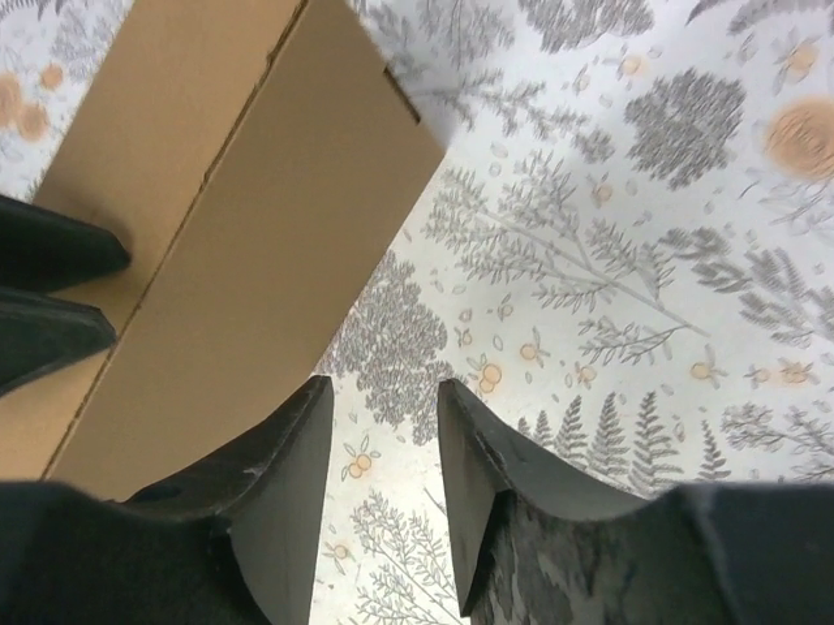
how far is the hand from the box located at (249, 155) at the finger tips
3.6 in

